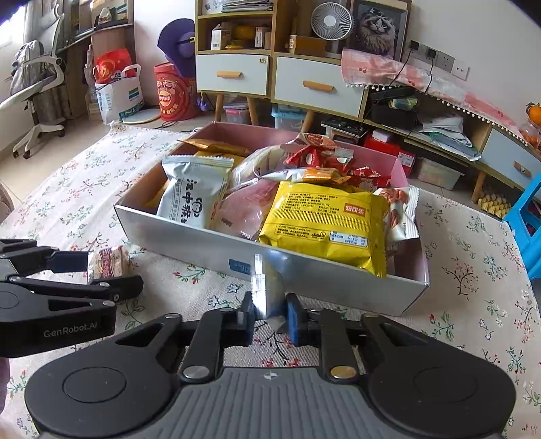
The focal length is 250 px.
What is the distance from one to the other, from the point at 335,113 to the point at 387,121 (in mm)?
215

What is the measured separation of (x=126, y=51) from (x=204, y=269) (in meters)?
1.755

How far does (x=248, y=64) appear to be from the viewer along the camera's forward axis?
0.872 m

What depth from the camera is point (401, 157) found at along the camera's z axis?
91.3cm

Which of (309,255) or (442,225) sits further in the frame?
(442,225)

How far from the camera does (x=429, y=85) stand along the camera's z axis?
2.216ft

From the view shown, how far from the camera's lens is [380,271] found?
0.485 feet

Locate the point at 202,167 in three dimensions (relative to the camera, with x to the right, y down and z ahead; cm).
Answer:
(-5.6, -5.8, 19.3)

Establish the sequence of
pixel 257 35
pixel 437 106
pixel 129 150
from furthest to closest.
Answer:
pixel 257 35
pixel 437 106
pixel 129 150

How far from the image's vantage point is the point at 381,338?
7.1 cm

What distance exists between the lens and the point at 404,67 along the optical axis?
2.305 feet

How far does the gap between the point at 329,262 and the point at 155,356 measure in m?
0.119

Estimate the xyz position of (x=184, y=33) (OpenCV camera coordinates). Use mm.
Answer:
(-436, -1025, 883)

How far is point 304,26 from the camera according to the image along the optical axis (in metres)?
0.778

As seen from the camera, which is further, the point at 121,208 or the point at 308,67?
the point at 308,67

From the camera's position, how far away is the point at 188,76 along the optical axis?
41.15 inches

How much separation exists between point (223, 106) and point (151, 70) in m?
0.739

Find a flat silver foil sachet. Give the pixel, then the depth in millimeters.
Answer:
[268,284], 125 millimeters
